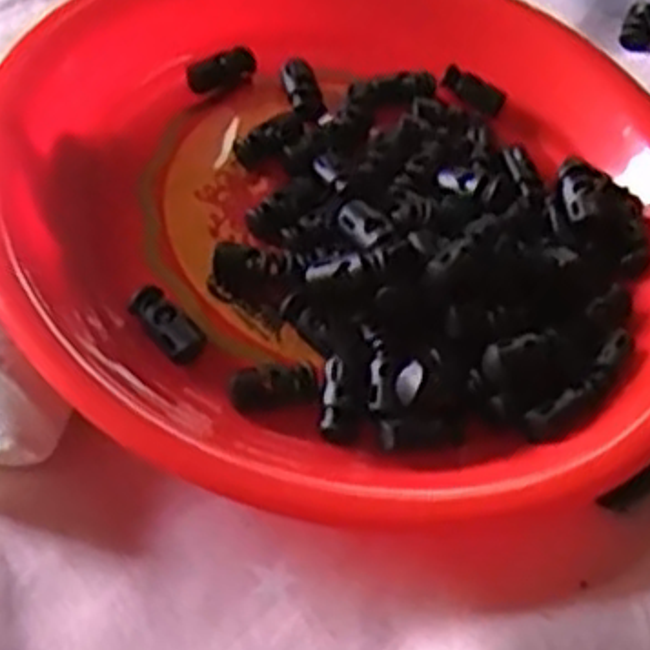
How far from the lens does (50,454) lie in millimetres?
332

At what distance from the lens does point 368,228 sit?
367 mm

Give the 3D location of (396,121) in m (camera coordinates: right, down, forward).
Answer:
(0.027, -0.077, 0.416)

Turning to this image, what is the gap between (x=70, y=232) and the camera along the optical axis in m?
0.355

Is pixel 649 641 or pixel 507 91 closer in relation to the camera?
pixel 649 641

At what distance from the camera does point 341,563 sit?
0.323 m

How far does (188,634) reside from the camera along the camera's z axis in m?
0.306

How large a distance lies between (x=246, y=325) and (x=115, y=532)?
0.263ft

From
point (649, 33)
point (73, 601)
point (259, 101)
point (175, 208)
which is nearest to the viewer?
point (73, 601)

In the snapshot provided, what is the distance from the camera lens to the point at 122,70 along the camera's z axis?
40.5 cm

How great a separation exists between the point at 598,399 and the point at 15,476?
185 mm

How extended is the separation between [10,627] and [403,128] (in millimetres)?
226

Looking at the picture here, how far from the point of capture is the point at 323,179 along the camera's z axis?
1.275 ft

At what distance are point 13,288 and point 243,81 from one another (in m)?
0.140

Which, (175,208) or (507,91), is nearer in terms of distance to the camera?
(175,208)

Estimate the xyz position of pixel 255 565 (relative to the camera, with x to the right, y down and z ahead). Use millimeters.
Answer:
(-20, 71, 321)

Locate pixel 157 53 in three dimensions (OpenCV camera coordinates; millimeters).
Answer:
(-63, -102, 413)

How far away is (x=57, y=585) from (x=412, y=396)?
0.119 meters

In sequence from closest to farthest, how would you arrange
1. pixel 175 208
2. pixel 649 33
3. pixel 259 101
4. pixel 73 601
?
1. pixel 73 601
2. pixel 175 208
3. pixel 259 101
4. pixel 649 33

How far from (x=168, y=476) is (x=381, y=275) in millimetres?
92

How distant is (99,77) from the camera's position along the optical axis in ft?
1.313

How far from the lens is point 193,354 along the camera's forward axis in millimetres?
346

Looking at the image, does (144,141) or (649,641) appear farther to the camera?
(144,141)
